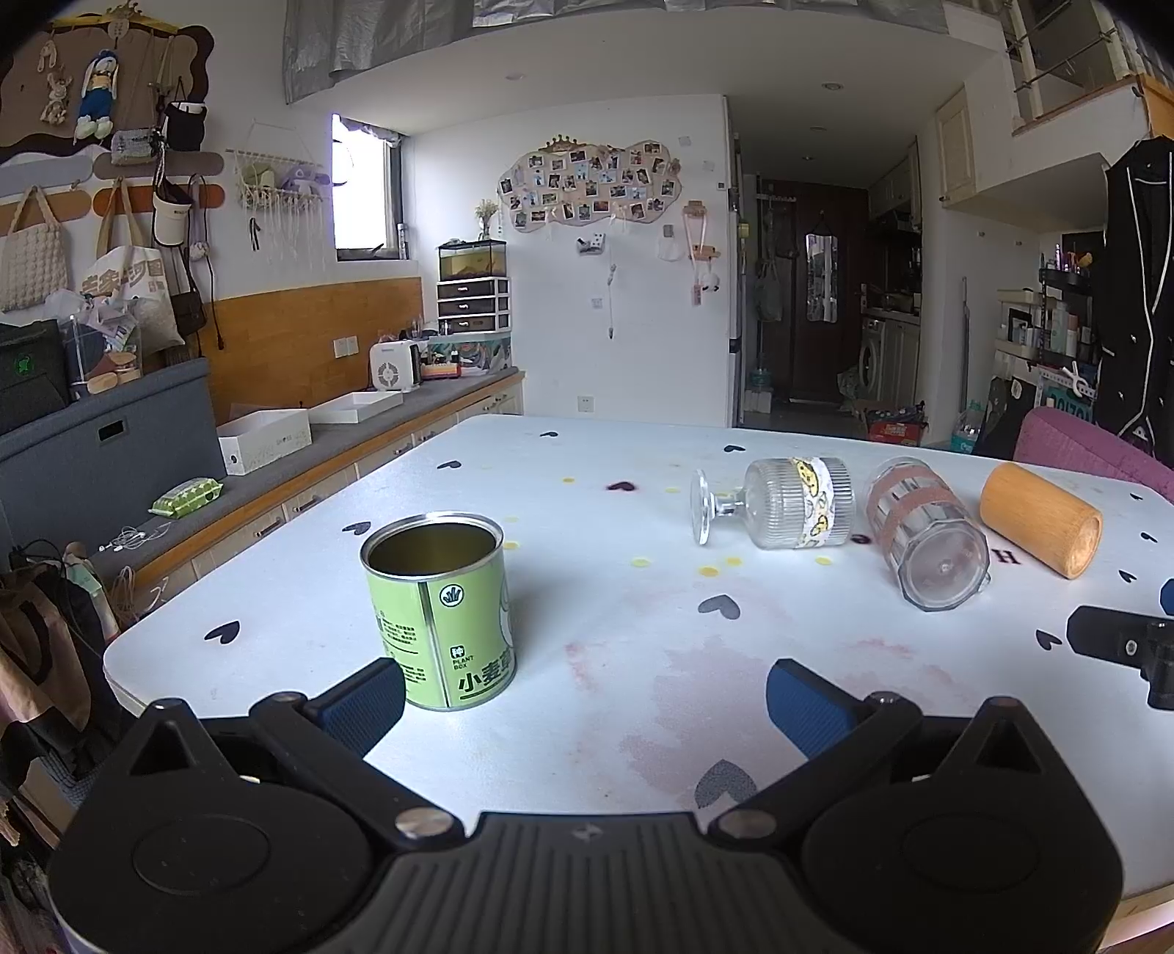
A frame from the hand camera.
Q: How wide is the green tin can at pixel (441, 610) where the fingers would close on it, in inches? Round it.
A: approximately 3 in
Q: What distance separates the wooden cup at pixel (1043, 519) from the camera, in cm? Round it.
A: approximately 35 cm
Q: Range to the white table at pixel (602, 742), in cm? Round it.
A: approximately 25 cm
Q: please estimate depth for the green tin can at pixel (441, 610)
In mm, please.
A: approximately 241 mm
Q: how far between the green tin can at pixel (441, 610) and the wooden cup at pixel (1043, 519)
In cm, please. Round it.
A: approximately 47 cm
